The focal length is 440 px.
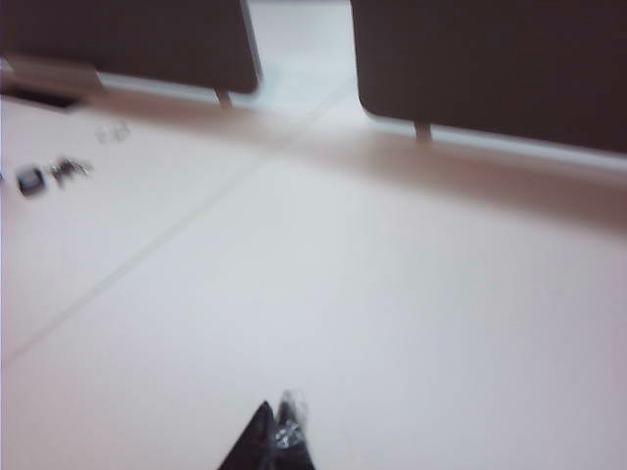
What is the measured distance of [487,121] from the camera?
0.59m

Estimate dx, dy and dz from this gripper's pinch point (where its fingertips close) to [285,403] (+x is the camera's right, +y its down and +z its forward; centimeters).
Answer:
(-1.8, 10.1, 26.7)

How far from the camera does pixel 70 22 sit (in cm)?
89.4

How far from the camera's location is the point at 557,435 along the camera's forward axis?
0.32 meters

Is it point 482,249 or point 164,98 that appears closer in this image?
point 482,249

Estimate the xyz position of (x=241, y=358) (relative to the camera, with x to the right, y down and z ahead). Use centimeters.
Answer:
(-7.0, 11.3, 40.2)

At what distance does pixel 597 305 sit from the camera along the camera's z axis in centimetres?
40.2

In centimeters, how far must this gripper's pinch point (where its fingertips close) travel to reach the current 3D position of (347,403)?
28.1

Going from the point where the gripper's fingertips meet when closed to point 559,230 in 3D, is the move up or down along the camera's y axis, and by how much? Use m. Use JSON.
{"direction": "up", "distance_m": 0.040}

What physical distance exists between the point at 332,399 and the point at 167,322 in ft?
0.62

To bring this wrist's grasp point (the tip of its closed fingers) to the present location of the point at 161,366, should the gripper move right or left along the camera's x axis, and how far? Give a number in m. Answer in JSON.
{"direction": "left", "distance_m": 0.134}

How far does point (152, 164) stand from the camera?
70.9 centimetres

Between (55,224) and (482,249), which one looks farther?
(55,224)

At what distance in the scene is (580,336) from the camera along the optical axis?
0.38m

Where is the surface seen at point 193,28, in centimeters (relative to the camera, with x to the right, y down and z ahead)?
(-21.1, -34.3, 75.1)

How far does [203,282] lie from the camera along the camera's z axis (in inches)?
19.08

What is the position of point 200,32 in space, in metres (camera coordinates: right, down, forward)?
(-0.199, -0.336, 0.749)

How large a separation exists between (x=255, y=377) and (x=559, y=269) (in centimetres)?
31.0

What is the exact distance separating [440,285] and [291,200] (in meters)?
0.23

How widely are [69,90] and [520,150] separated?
0.96 meters

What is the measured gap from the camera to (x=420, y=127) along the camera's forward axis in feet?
2.17

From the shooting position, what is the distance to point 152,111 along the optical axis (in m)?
0.87

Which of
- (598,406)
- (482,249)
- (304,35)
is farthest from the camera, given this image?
(304,35)

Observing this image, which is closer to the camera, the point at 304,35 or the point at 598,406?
the point at 598,406

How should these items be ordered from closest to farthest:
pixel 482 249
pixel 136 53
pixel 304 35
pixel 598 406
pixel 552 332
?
pixel 598 406 → pixel 552 332 → pixel 482 249 → pixel 136 53 → pixel 304 35

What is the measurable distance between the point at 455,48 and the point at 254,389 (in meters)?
0.46

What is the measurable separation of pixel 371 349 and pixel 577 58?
390mm
